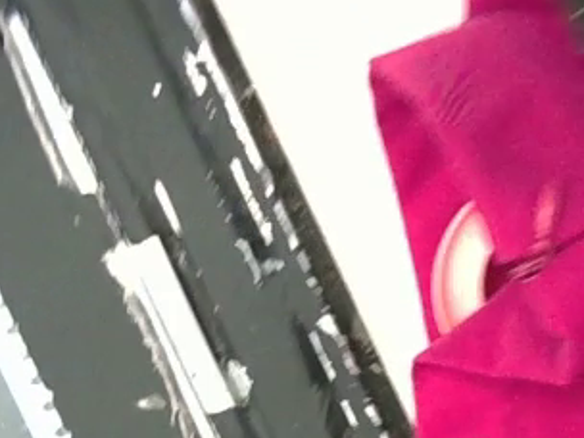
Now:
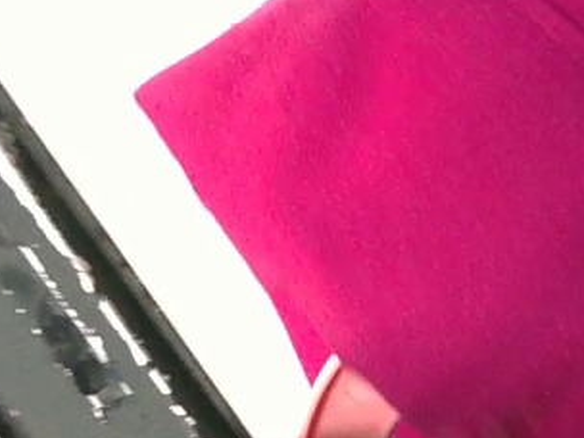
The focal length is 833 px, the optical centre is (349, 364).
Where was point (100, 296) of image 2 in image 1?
[277, 200]
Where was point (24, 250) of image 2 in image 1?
[232, 165]
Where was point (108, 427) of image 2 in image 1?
[261, 290]
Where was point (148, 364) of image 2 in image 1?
[297, 249]
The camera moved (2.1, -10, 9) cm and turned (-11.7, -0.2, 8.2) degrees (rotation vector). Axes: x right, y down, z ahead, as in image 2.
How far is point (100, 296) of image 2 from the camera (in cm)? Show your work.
Same point in image 1: (277, 200)
Lens distortion: small
Without the rotation = (277, 200) rotated by (11.7, 0.2, -8.2) degrees = (239, 27)
Disparity in y = 27 - 296 = -269 px
Pixels from centre = 27 - 364 = -337 px
Depth = (focal length * move down - pixels from centre * move ahead) / disparity = (833 * (-10) - (-337) * 9) / (-269) = (-8330 - (-3033)) / (-269) = -5297 / (-269) = 19.7 cm
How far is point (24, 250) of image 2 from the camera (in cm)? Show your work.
Same point in image 1: (232, 165)
Lens distortion: small
Without the rotation = (232, 165) rotated by (11.7, 0.2, -8.2) degrees = (185, -5)
Disparity in y = -5 - 250 = -255 px
Pixels from centre = -5 - 364 = -369 px
Depth = (focal length * move down - pixels from centre * move ahead) / disparity = (833 * (-10) - (-369) * 9) / (-255) = (-8330 - (-3321)) / (-255) = -5009 / (-255) = 19.6 cm
